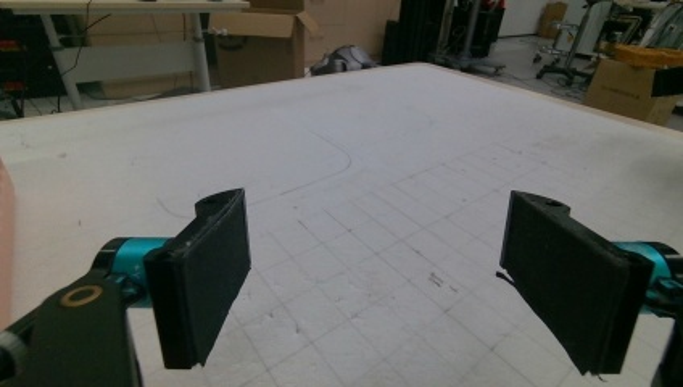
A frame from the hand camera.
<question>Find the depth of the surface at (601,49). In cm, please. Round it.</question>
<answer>The camera is 366 centimeters from the surface at (601,49).</answer>
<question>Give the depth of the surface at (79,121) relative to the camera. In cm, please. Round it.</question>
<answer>Depth: 32 centimeters.</answer>
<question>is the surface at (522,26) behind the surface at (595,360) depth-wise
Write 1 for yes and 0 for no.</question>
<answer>1</answer>
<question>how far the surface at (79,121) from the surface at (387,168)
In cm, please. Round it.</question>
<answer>28 centimeters or so.</answer>
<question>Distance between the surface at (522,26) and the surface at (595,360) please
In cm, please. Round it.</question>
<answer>They're about 566 centimeters apart.</answer>
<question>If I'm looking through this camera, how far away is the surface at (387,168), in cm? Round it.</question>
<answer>It's about 28 centimeters away.</answer>
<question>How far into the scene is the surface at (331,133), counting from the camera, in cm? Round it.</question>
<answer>33 centimeters.</answer>
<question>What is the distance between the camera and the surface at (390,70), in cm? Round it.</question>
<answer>Approximately 55 centimeters.</answer>
